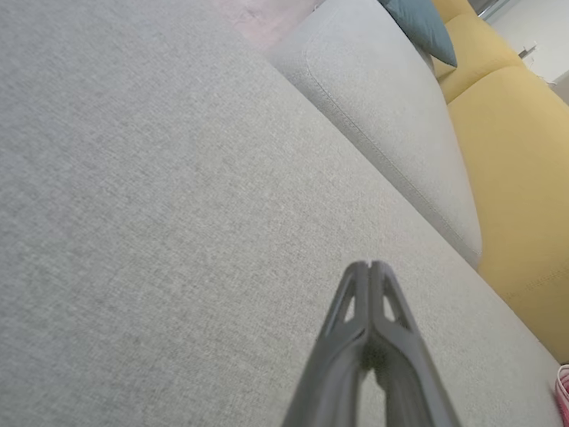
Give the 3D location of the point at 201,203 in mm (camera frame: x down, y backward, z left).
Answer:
(-5, -224, 45)

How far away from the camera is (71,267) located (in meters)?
0.167

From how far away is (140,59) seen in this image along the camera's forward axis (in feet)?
0.871

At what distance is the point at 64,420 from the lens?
13.9 cm

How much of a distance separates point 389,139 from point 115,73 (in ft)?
1.579

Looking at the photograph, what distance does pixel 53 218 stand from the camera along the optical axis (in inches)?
6.82

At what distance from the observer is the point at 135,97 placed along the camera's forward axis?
0.793ft

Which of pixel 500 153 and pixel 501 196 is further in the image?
pixel 500 153

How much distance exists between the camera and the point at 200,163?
0.242 m

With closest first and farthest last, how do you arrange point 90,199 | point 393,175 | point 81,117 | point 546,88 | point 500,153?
point 90,199 → point 81,117 → point 393,175 → point 500,153 → point 546,88

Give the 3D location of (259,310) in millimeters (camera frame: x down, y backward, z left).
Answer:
(53, -207, 13)

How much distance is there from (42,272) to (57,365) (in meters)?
0.036

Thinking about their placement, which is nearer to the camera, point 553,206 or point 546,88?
point 553,206

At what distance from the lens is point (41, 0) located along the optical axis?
9.57 inches

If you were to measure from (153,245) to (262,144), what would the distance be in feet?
0.430

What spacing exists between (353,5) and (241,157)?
3.236ft

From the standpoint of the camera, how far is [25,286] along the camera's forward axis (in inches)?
6.08

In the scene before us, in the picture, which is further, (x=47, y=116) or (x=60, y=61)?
(x=60, y=61)

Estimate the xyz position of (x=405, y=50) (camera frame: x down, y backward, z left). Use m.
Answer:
(-0.524, -1.180, -0.382)

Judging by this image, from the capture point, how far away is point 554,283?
629 mm

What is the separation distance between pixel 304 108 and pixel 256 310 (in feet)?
0.856

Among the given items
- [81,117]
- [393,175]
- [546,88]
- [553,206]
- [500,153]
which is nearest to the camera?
[81,117]

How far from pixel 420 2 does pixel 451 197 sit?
4.211 ft
